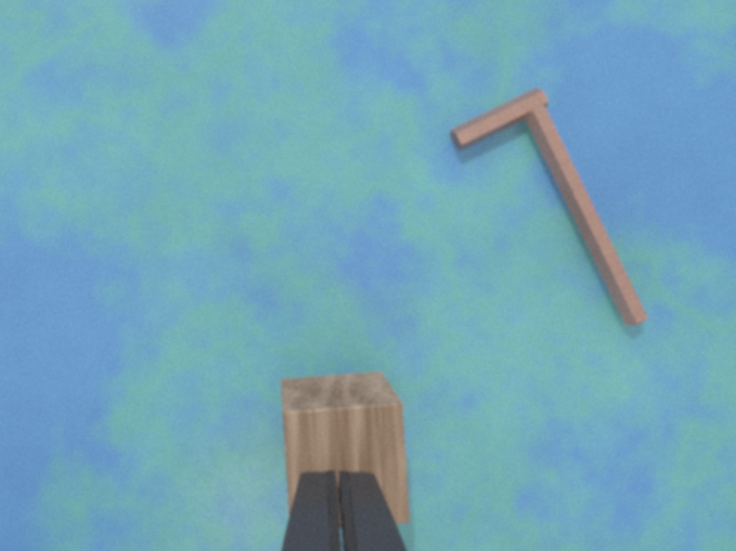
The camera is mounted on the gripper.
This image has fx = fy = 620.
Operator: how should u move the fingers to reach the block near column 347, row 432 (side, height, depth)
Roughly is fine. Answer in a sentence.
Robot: The TCP reaches the block near column 347, row 432 after a tool-frame translation of 3 mm right, 10 mm up and 7 mm forward.
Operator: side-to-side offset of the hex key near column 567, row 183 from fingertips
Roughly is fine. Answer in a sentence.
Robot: To line the gripper up with the hex key near column 567, row 183, it needs to move 75 mm right.
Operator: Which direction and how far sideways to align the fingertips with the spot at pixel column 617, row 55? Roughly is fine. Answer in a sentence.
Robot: The TCP must translate sideways to align with the spot at pixel column 617, row 55, by 95 mm right.
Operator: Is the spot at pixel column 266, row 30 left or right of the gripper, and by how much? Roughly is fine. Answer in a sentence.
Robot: I need to move sideways to line up with the spot at pixel column 266, row 30, and the move is 20 mm left.
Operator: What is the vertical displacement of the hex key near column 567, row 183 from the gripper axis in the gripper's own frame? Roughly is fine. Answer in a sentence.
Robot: In the wrist camera image, the vertical offset of the hex key near column 567, row 183 from the gripper's pointing line is 69 mm up.
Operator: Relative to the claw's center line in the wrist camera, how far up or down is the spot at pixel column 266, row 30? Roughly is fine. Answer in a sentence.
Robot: In the end effector frame, the vertical misalignment between the approach axis and the spot at pixel column 266, row 30 is 117 mm up.
